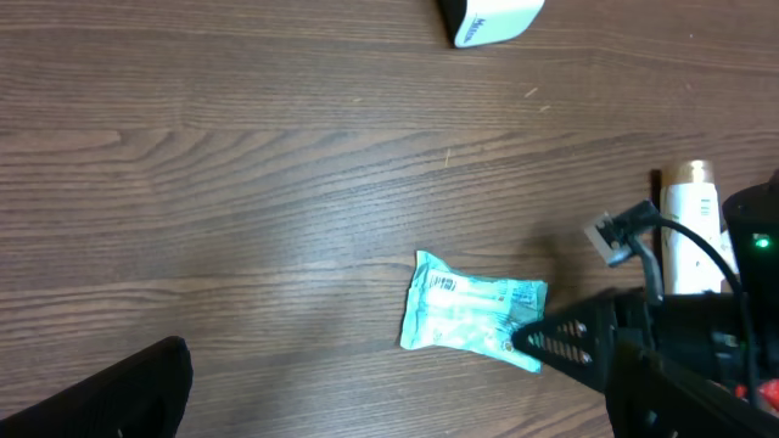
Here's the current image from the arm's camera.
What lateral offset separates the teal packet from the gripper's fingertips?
right 71mm
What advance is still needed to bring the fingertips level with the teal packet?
223mm
